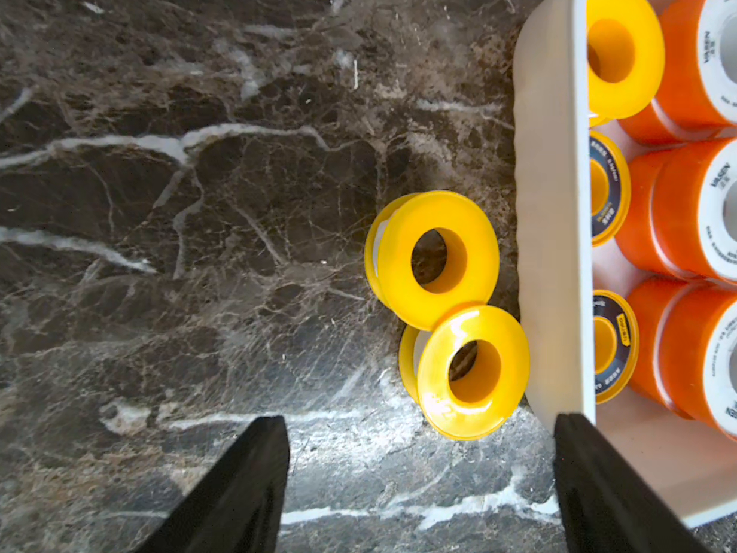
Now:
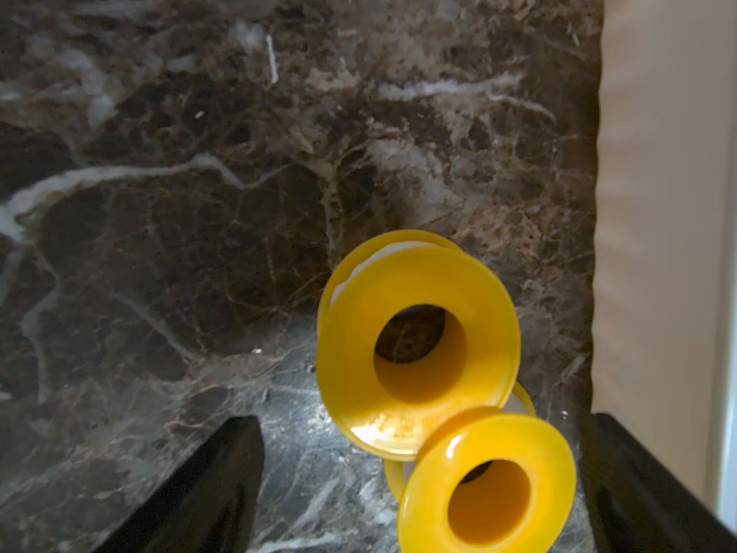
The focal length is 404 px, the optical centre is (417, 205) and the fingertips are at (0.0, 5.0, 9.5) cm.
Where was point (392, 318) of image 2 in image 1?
[422, 235]
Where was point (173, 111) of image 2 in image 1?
[293, 96]
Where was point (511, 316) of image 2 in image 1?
[494, 246]
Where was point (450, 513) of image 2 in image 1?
[449, 377]
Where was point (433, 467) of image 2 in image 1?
[442, 337]
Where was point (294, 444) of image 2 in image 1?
[339, 335]
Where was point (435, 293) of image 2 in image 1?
[450, 222]
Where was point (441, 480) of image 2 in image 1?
[446, 348]
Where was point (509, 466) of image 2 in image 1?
[487, 347]
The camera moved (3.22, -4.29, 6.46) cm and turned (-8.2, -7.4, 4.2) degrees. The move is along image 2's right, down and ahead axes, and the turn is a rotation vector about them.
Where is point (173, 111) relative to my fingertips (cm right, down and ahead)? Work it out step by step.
Match in image 1: (293, 96)
Lens distortion: small
With the camera's turn undone = (293, 96) rotated by (8.2, 7.4, -4.2) degrees = (334, 44)
Disparity in x = 334 − 173 = 161 px
Pixels from centre = 334 − 417 = -83 px
Depth = (focal length × move right − pixels from centre × move ahead) / disparity = (404 × 3.22 − (-83) × 6.46) / 161 = (1300.88 − (-536.18)) / 161 = 1837.06 / 161 = 11.4 cm
Right of the camera ≈ -6.9 cm
Down from the camera ≈ -2.5 cm
Offset = (right, down, depth) − fingertips = (-6.9, -2.5, 11.4) − (0.0, 5.0, 9.5) = (-6.9, -7.5, 1.9) cm
Is that point where the fingertips would close? no
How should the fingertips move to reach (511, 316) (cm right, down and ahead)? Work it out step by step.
Match in image 1: (494, 246)
Lens distortion: small
With the camera's turn undone = (494, 246) rotated by (8.2, 7.4, -4.2) degrees = (550, 181)
Disparity in y = 181 − 316 = -135 px
Pixels from centre = 181 − 205 = -24 px
Depth = (focal length × move down − pixels from centre × move ahead) / disparity = (404 × (-4.29) − (-24) × 6.46) / (-135) = (-1733.16 − (-155.04)) / (-135) = -1578.12 / (-135) = 11.7 cm
Right of the camera ≈ 2.7 cm
Down from the camera ≈ 3.0 cm
Offset = (right, down, depth) − fingertips = (2.7, 3.0, 11.7) − (0.0, 5.0, 9.5) = (2.7, -2.0, 2.2) cm
Is that point where the fingertips would close? no
